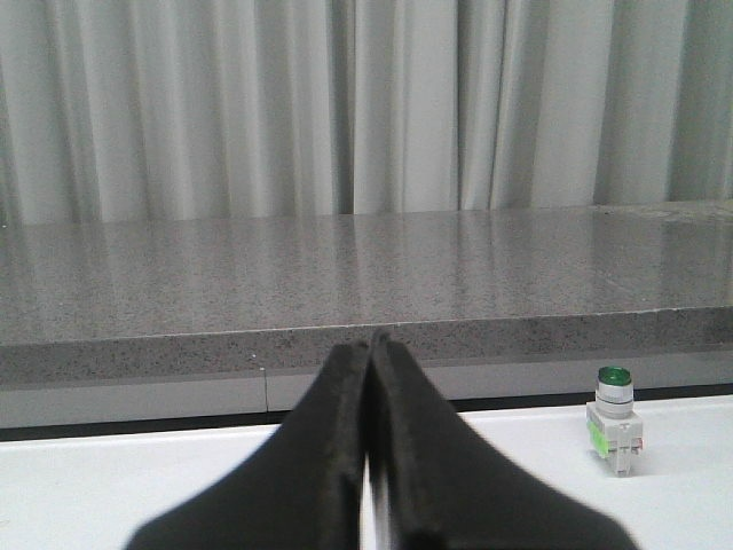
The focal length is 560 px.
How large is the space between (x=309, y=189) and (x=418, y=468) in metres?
1.099

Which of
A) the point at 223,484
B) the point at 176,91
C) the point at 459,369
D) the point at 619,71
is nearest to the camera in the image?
the point at 223,484

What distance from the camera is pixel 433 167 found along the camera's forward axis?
1.135 m

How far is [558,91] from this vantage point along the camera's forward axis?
115.5cm

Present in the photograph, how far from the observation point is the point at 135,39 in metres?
1.063

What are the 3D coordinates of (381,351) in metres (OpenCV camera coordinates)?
(0.003, 0.021, 0.119)

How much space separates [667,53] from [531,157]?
325 mm

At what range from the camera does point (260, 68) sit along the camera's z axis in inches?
42.02

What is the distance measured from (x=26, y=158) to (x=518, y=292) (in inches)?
38.25

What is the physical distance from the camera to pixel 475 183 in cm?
115.0

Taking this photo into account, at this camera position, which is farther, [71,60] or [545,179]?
[545,179]

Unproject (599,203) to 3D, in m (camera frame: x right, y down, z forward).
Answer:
(0.498, -0.099, 1.212)

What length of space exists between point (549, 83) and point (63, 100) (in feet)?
3.158

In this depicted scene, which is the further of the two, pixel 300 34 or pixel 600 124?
pixel 600 124

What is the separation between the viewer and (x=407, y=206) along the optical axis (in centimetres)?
116.1

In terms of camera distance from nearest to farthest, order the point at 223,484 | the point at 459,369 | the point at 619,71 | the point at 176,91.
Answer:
the point at 223,484 → the point at 459,369 → the point at 176,91 → the point at 619,71

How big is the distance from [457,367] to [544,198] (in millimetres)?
758

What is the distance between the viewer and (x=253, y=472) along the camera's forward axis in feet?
0.235

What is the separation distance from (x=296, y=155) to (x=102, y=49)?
15.84 inches

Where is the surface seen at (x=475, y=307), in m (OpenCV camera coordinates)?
(0.108, 0.058, 0.558)

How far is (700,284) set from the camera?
0.608 m

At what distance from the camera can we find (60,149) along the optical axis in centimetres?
111.6

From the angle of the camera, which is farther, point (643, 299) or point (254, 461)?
point (643, 299)
